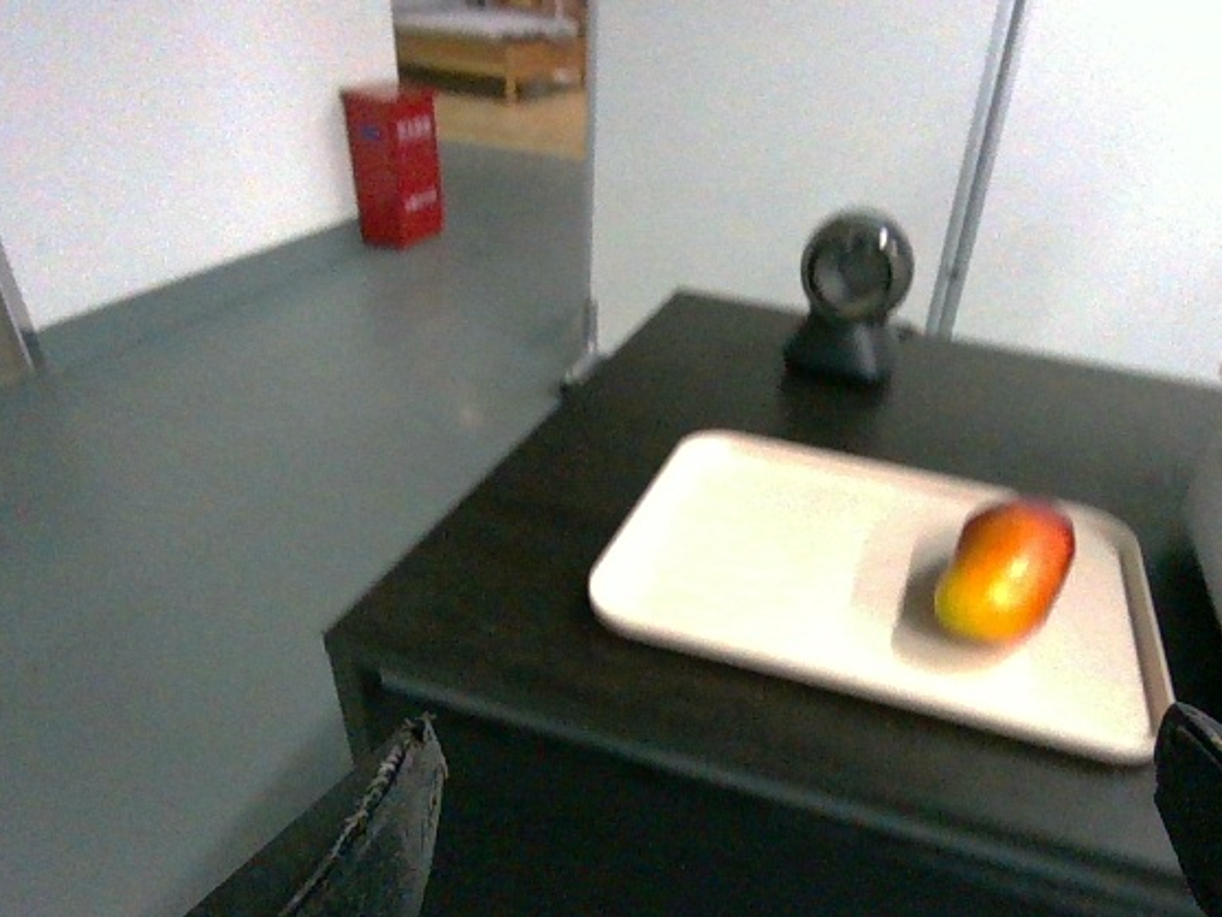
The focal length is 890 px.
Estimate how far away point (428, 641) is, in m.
0.445
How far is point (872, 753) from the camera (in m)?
0.406
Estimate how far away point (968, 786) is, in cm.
39.4
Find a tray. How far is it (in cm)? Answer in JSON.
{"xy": [762, 549], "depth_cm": 53.1}
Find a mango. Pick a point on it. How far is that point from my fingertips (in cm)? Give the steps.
Where the fingertips would meet: pixel (791, 746), depth ≈ 10.0 cm
Mango: pixel (1005, 573), depth ≈ 45.0 cm
Forward = object depth - fingertip depth = 45.0 - 10.0 = 35.0 cm
Right of the fingertips ≈ 13.9 cm
Down from the fingertips ≈ -0.9 cm
Total distance = √(forward² + right² + down²) = √(35.0² + 13.9² + (-0.9)²) = 37.7 cm
